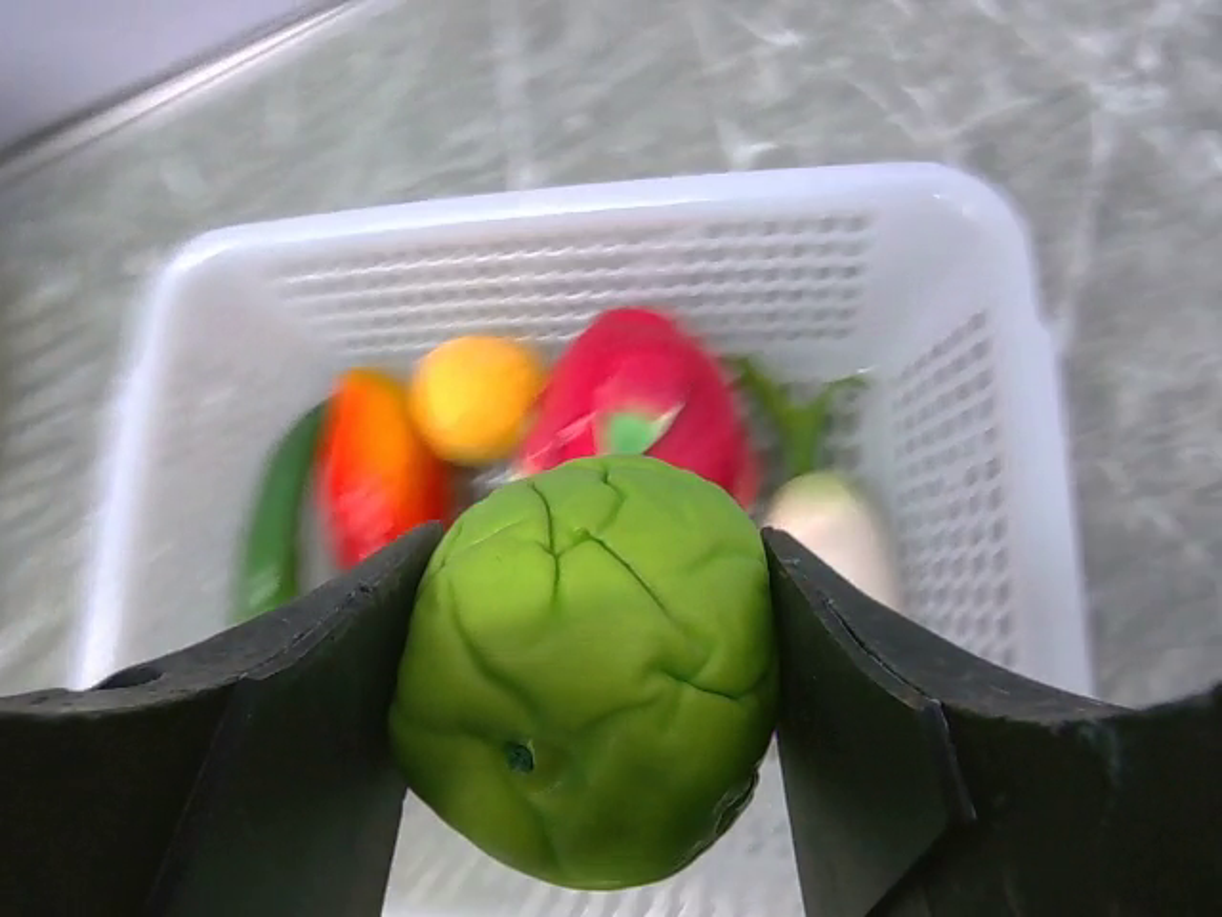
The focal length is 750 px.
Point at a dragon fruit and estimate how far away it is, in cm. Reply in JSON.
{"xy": [640, 392], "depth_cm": 27.5}
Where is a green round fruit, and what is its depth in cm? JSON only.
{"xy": [583, 707], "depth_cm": 10.6}
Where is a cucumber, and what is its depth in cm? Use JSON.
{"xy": [277, 516], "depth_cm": 33.3}
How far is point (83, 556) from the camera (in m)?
0.418
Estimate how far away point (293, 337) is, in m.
0.335
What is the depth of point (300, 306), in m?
0.319
